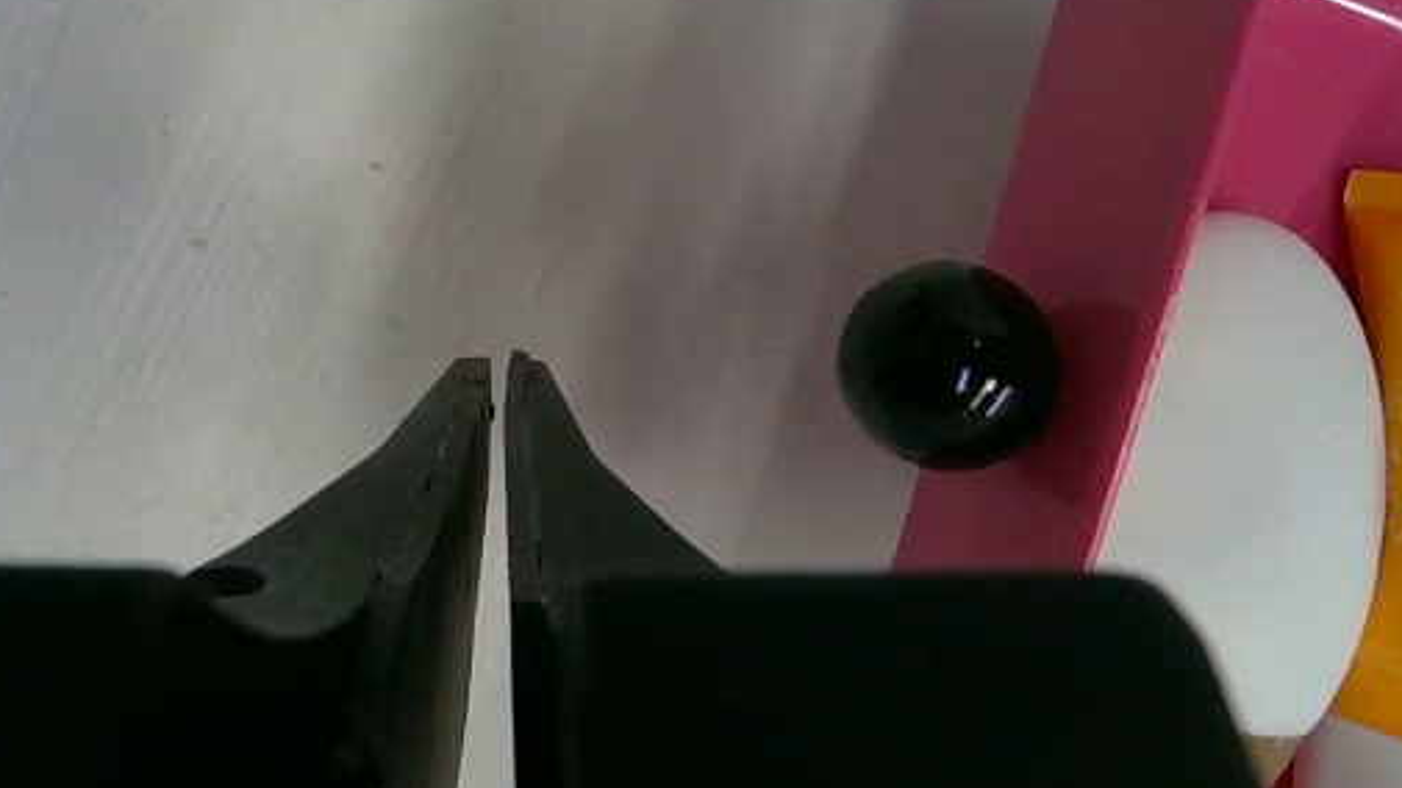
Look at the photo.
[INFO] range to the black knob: 14.8 cm.
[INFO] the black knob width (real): 2.9 cm.
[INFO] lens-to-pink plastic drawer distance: 13.4 cm.
